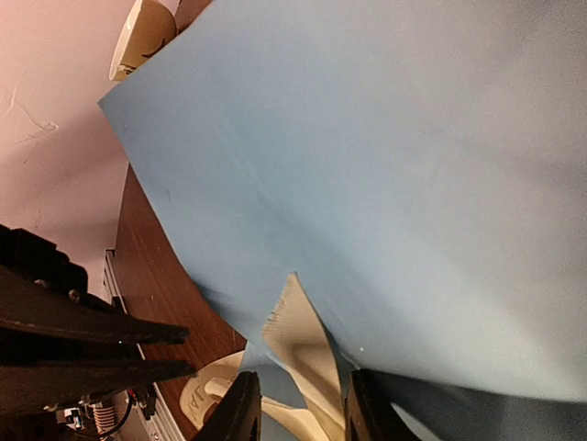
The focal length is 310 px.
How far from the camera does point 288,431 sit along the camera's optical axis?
0.109 metres

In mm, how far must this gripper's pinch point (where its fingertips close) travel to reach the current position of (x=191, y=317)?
170

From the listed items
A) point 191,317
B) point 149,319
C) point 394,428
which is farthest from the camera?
point 149,319

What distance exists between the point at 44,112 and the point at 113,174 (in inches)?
6.39

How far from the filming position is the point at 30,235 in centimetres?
11.2

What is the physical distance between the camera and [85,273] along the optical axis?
0.451 ft

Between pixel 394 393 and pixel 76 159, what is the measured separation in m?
0.532

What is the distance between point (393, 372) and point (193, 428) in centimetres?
25.2

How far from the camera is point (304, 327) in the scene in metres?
0.103

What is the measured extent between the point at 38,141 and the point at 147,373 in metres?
0.480

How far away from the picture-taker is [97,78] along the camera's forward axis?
0.377 m

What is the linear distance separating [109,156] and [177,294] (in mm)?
328

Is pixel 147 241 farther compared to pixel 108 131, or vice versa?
pixel 108 131

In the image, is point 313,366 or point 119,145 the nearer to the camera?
point 313,366

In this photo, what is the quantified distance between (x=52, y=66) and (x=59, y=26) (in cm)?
6.2

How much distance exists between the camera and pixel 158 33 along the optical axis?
0.284m

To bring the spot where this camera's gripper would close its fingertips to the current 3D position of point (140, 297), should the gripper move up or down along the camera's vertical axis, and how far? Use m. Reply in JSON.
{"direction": "down", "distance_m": 0.041}

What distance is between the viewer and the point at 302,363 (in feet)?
0.340

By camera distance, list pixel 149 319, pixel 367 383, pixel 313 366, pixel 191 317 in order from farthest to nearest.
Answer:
pixel 149 319, pixel 191 317, pixel 313 366, pixel 367 383

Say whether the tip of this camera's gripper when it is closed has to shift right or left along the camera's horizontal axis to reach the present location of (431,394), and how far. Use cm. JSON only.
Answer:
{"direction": "right", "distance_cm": 3.6}

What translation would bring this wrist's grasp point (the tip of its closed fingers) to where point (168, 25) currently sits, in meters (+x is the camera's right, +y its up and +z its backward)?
(-0.153, 0.280, -0.201)

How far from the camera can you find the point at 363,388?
0.253 feet

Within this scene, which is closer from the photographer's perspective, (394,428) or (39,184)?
(394,428)

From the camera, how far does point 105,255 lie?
51.4 centimetres

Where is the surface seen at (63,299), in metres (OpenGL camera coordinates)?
(-0.079, -0.027, -0.082)

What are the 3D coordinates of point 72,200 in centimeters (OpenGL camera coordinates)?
(-38.4, 3.0, -43.4)

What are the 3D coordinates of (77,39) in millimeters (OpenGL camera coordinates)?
(-327, 264, -327)
